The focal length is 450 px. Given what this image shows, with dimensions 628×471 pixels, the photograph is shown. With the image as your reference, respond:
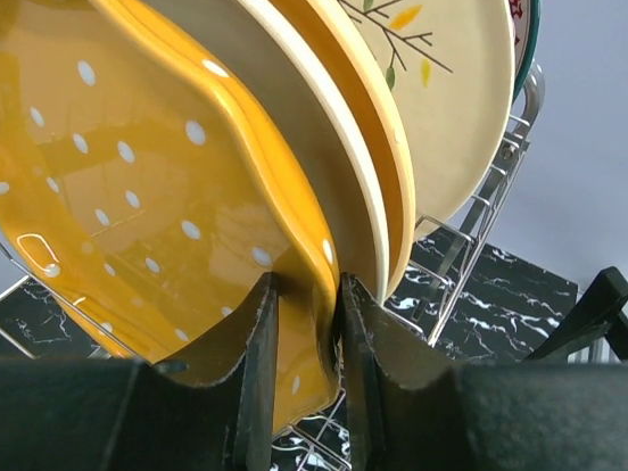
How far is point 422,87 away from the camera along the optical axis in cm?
19.8

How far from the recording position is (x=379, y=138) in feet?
0.402

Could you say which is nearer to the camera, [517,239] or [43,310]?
[43,310]

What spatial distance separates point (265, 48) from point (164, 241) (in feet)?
0.301

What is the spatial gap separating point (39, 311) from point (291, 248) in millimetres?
572

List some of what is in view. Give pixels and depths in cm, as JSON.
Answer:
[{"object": "cream plate", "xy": [296, 121], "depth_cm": 11.8}, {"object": "dark-rimmed plate", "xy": [523, 7], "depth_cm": 23.6}, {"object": "twig-motif plate", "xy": [432, 64], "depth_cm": 19.1}]

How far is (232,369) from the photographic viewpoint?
7.2 cm

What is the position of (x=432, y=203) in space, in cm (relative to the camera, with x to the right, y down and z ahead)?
(5.8, -1.6, 21.7)

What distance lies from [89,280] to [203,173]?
5.23 inches

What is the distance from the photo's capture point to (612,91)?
510 mm

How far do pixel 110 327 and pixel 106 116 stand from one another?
129 mm

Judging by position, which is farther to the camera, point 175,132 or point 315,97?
point 175,132

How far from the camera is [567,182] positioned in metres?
0.619

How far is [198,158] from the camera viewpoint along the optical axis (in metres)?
0.130

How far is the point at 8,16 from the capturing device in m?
0.136

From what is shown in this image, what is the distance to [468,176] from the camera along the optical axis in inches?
8.04

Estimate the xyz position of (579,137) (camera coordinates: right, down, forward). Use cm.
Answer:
(34.7, -12.9, 56.7)
